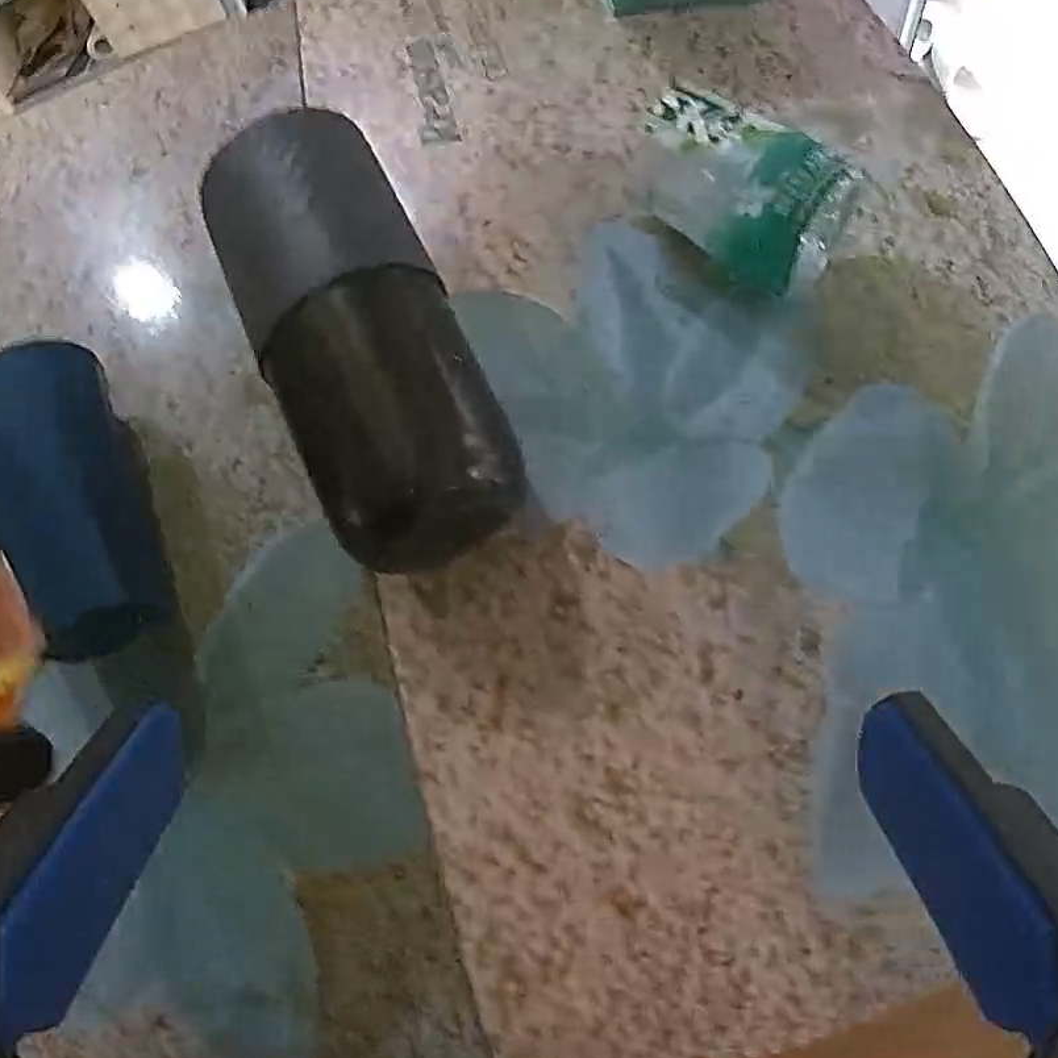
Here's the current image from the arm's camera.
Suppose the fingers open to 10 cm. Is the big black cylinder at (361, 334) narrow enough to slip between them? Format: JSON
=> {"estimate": true}
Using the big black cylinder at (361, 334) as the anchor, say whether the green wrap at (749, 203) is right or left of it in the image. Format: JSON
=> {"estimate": "right"}
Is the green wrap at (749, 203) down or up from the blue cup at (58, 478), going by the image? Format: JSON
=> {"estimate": "up"}
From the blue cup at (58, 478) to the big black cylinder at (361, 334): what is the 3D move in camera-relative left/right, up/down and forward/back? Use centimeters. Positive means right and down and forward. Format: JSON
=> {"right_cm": 12.0, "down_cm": -4.7, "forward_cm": -0.8}
